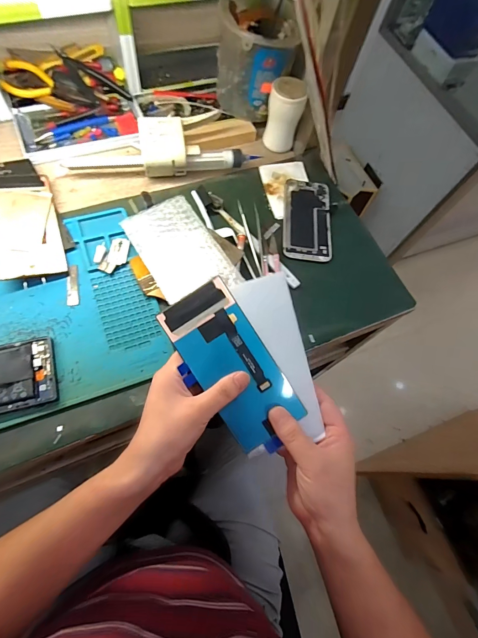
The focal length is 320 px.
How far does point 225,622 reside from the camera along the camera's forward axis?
31.3cm

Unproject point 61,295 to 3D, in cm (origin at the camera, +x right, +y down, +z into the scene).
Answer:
(-21.7, -2.6, 38.6)

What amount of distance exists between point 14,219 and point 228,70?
0.376 metres

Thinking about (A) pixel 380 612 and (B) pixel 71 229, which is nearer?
(A) pixel 380 612

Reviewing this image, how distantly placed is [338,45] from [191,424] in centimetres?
47.6

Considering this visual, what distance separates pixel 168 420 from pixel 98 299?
0.656ft

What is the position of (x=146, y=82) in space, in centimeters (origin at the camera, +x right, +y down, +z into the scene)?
(-16.3, -40.9, 58.8)

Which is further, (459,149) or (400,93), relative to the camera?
(400,93)

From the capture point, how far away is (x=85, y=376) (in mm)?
348

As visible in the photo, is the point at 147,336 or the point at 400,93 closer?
the point at 147,336

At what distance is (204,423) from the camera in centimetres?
27.7

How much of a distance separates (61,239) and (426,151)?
3.498ft

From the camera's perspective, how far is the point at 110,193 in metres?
0.478

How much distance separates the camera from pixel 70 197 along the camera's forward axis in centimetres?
45.8

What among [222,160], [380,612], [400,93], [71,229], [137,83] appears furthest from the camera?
[400,93]

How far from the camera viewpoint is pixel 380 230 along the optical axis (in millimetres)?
1231

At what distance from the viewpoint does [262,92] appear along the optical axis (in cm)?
50.6

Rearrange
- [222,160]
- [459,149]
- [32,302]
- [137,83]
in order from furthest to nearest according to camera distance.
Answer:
[459,149] > [137,83] > [222,160] > [32,302]

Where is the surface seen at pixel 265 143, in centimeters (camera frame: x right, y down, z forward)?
(4.2, -28.5, 55.5)

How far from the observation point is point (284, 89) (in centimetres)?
49.0

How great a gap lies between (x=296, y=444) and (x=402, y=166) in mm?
1121

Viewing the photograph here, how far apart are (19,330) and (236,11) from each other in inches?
21.09

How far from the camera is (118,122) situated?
52.8 centimetres
